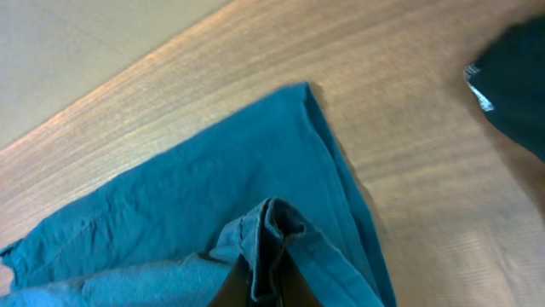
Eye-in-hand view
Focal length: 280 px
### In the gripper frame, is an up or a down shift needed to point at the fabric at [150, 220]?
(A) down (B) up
(A)

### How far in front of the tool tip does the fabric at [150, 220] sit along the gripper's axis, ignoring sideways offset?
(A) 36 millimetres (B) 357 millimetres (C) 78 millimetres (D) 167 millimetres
(D)

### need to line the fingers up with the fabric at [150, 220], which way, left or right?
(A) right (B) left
(B)

